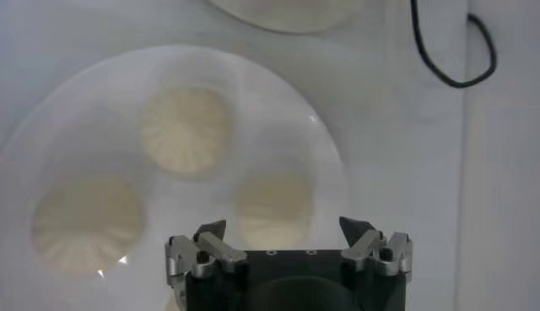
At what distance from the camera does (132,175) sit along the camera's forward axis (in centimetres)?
25.9

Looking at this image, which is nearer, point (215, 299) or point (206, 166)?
point (215, 299)

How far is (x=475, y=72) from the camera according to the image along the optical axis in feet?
1.347

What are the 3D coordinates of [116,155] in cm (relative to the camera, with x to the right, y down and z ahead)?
(-14.3, -0.5, 25.3)

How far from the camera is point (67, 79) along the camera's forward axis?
247mm

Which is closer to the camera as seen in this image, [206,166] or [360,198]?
[206,166]

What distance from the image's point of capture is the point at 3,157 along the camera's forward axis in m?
0.215

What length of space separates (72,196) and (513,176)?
1.830ft

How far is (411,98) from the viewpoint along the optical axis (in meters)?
0.381

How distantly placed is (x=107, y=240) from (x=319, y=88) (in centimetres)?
27.4

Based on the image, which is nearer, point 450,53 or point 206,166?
point 206,166

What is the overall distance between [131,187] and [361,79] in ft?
0.963

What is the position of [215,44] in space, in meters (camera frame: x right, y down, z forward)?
(-0.060, -0.123, 0.294)

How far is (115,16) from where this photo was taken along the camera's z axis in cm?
26.2

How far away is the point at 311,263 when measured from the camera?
15.3cm

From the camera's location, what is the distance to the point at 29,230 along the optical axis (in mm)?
226

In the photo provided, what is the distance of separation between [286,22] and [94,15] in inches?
7.36
